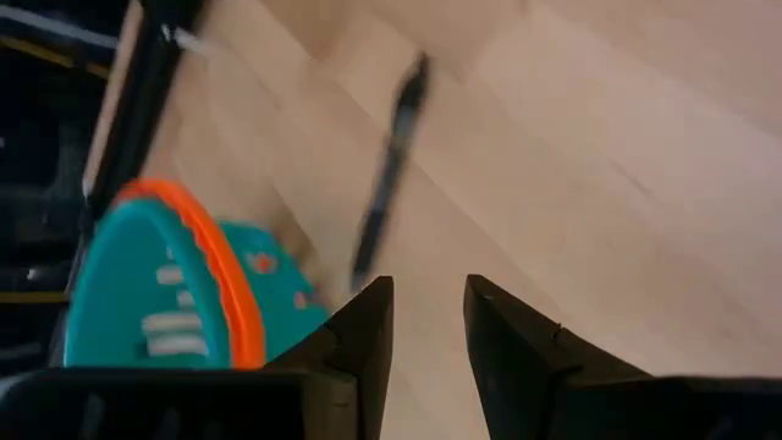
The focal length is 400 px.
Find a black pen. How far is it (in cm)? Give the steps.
Location: (413, 91)
Endpoints: (354, 291), (424, 54)
Apparent size = sqrt((424 - 354)^2 + (291 - 54)^2) = 247 px
Physical size ≈ 14.5 cm
Distance from the camera = focal length * physical size / apparent size = 400 * 14.5 / 247 = 23.5 cm
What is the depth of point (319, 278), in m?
0.27
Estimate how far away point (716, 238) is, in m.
0.14
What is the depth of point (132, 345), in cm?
31.7
